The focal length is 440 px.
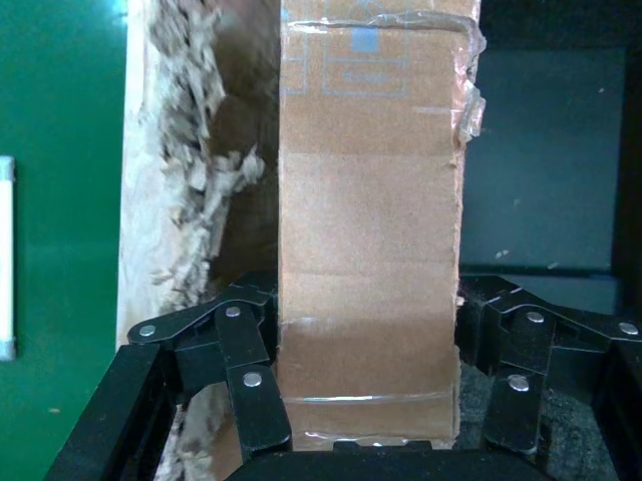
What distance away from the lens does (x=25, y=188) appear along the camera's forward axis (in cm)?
38.1

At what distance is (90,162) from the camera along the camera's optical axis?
0.365 metres

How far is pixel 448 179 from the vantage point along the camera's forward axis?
13.1 centimetres

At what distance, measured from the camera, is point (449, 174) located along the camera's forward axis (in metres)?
0.130

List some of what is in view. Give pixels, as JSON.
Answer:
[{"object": "cardboard box", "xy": [370, 201]}]

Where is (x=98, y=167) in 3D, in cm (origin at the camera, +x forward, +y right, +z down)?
(36.5, -18.4, -6.0)

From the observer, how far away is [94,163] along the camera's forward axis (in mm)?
365

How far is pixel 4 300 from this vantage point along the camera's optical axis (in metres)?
0.400

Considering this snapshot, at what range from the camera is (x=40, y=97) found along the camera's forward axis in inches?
14.25

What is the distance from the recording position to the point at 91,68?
349 mm

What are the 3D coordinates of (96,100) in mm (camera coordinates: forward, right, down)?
(353, -180, -113)
